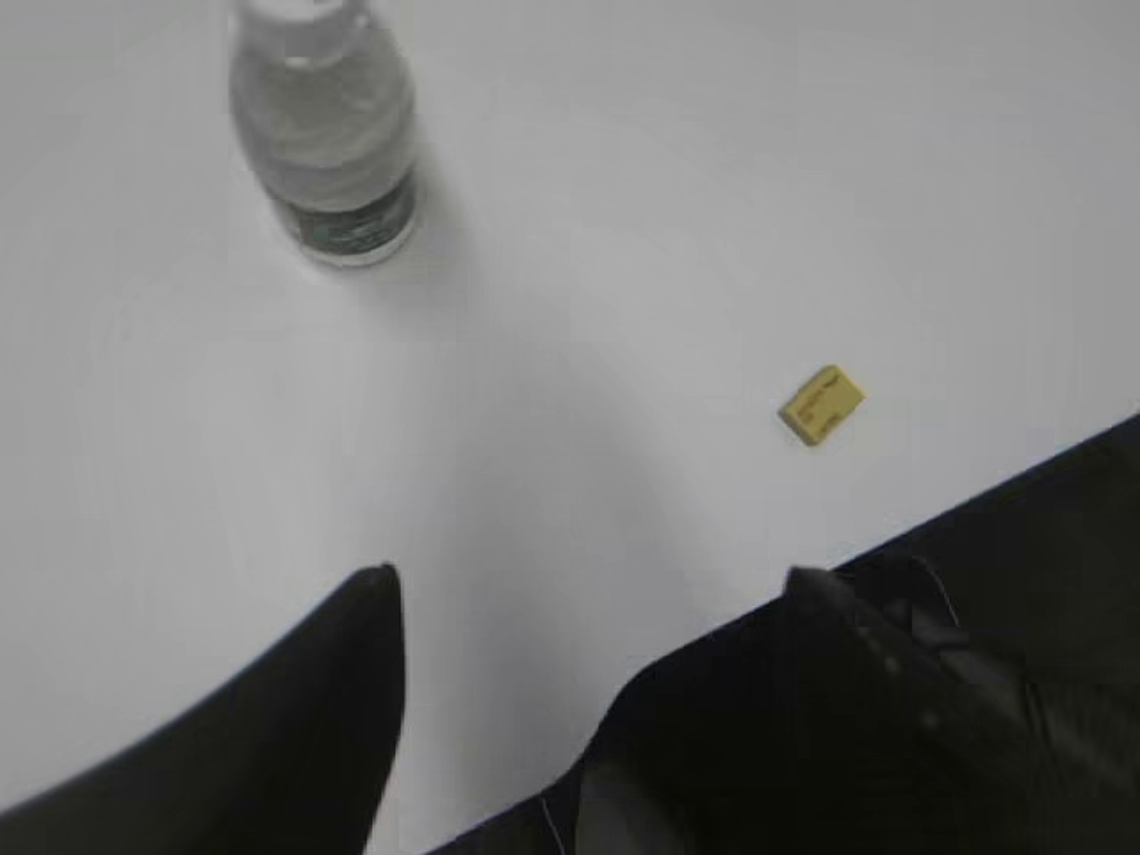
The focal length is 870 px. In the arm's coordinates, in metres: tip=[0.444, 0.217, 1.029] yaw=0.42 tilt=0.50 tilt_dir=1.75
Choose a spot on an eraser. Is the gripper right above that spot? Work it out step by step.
Eraser: at (822, 403)
Going straight down, the gripper lands at: (501, 549)
Offset right in the image: about 0.139 m
Offset up in the image: about 0.064 m
Image right, in the arm's axes = (cos(yaw), sin(yaw)) = (cos(0.42), sin(0.42)) = (0.913, 0.408)
Image up, in the arm's axes = (-sin(yaw), cos(yaw)) = (-0.408, 0.913)
Move = offset right * image right + offset up * image up = 0.139 * (0.913, 0.408) + 0.064 * (-0.408, 0.913) = (0.101, 0.115) m
New position = tip + move = (0.444, 0.217) + (0.101, 0.115) = (0.545, 0.332) m
Length of the move = sqrt(0.101^2 + 0.115^2) = 0.153 m
Lined up (within 0.02 m)? 0.153 >= 0.02, so no
